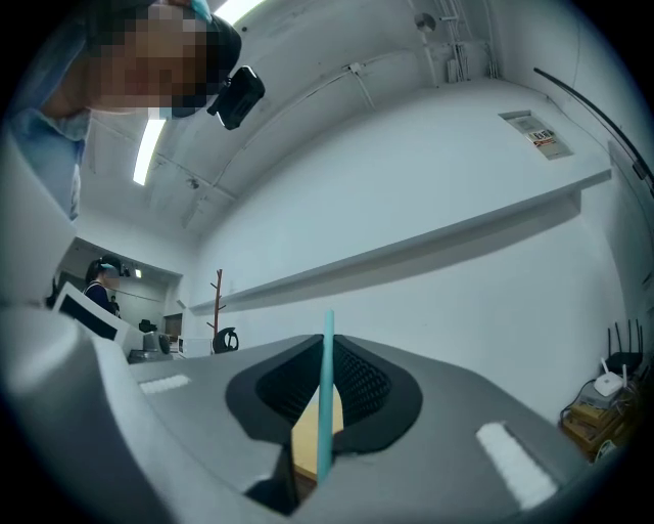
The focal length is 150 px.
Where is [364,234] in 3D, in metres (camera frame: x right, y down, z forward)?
(0.200, -0.140, 0.831)

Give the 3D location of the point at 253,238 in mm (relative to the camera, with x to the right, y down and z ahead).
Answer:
(-781, -225, 1529)

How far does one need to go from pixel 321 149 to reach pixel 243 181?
58.32 inches

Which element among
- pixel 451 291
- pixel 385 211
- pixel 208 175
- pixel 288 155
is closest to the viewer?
pixel 451 291

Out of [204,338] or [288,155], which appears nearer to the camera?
[288,155]

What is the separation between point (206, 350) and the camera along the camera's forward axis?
4.949 feet

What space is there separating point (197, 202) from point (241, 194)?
88.6cm

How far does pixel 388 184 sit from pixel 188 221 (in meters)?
4.087

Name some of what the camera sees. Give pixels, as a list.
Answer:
- straw (324, 399)

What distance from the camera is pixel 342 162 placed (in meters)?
1.131

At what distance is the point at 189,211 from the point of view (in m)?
2.698

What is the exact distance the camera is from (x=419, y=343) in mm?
647

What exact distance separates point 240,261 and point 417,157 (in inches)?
71.88

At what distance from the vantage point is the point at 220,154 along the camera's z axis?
5.721 feet

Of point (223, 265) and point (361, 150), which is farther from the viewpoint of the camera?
point (223, 265)

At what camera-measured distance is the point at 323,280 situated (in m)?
1.076

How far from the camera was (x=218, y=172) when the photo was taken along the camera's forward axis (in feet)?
6.560

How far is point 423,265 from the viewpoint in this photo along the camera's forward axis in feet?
2.463
